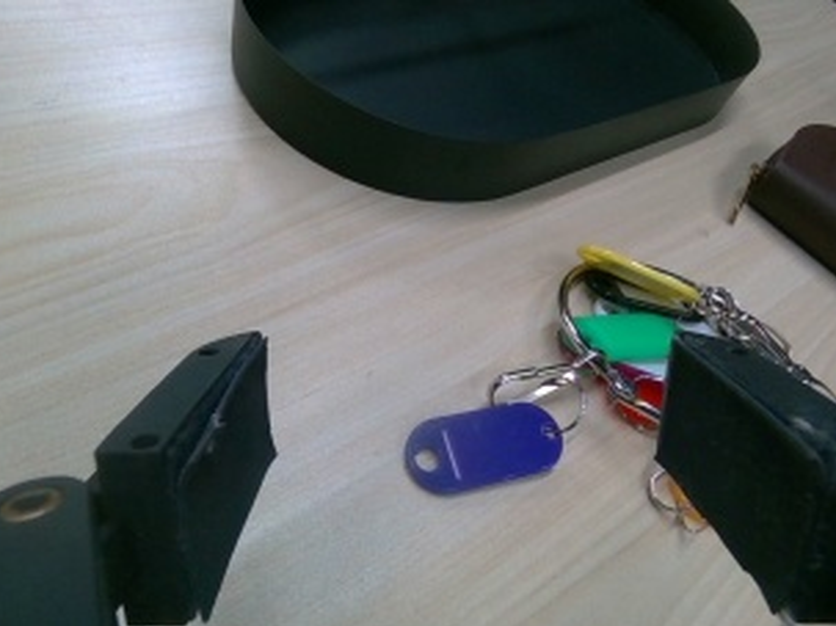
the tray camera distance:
0.264 m
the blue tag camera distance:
0.166 m
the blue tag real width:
0.020 m
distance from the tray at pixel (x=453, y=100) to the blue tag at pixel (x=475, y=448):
0.166 m
